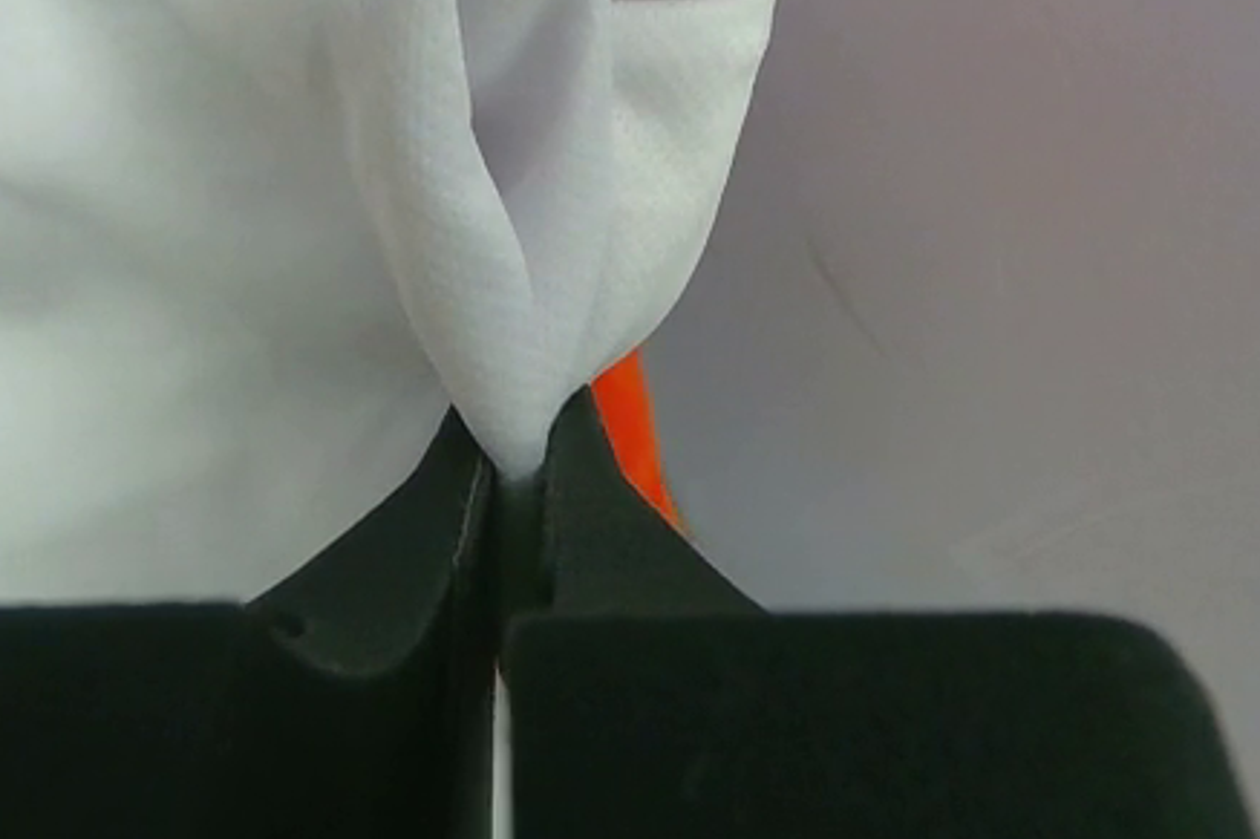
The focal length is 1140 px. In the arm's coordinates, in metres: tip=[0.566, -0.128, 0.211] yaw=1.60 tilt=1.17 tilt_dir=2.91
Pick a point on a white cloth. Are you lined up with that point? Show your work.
White cloth: at (111, 194)
Where the gripper would land if lowered straight down: (529, 409)
Offset right in the image: about -0.051 m
Offset up in the image: about 0.029 m
Image right, in the arm's axes = (cos(yaw), sin(yaw)) = (cos(1.60), sin(1.60)) = (-0.029, 1.000)
Image up, in the arm's axes = (-sin(yaw), cos(yaw)) = (-1.000, -0.029)
Move = offset right * image right + offset up * image up = -0.051 * (-0.029, 1.000) + 0.029 * (-1.000, -0.029) = (-0.028, -0.052) m
New position = tip + move = (0.566, -0.128) + (-0.028, -0.052) = (0.538, -0.180) m
Length of the move = sqrt((-0.028)^2 + (-0.052)^2) = 0.059 m
Lined up (within 0.02 m)? 0.059 >= 0.02, so no
